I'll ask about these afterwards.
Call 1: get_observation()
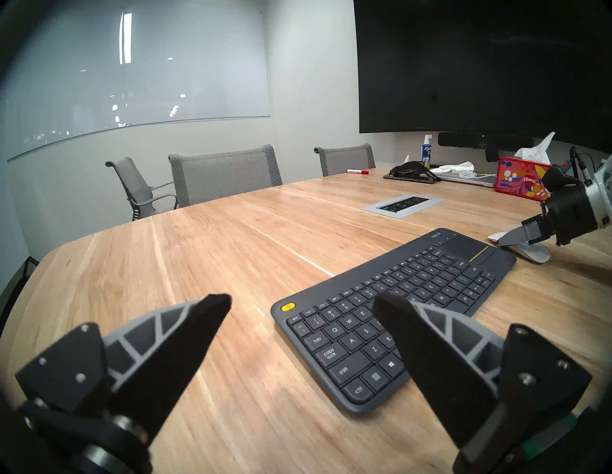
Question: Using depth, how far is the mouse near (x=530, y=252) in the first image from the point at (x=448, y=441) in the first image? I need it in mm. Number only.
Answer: 345

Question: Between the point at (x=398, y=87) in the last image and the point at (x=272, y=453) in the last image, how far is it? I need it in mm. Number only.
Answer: 1622

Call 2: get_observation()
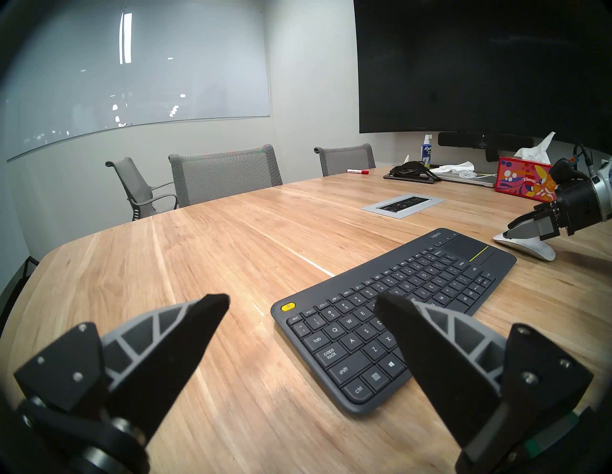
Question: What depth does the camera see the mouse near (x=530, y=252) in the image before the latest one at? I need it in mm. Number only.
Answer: 314

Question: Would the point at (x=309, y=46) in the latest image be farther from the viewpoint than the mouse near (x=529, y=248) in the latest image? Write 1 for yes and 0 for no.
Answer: 1

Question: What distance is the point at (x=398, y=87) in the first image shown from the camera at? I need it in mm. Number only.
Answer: 1259

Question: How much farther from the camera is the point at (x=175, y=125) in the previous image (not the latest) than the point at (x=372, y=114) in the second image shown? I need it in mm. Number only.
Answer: 672

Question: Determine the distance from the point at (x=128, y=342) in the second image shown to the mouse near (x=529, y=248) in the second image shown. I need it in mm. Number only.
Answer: 499

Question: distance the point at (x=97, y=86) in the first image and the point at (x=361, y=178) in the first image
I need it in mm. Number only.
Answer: 2468

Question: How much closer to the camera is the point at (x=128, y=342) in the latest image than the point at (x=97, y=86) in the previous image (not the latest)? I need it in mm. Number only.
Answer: 1543

